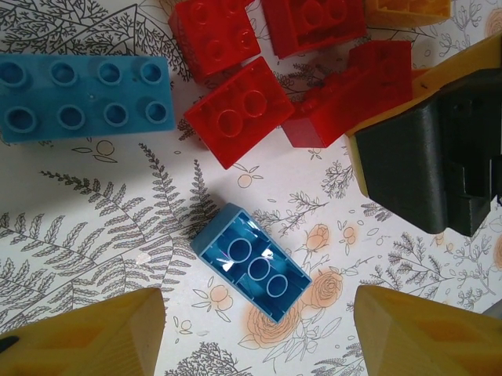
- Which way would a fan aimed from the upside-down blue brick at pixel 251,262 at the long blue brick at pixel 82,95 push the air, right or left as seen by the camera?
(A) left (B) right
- A
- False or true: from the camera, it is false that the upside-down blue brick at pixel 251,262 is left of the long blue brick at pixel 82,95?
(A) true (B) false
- A
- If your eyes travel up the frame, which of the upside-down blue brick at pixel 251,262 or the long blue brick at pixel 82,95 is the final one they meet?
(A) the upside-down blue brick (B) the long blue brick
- B
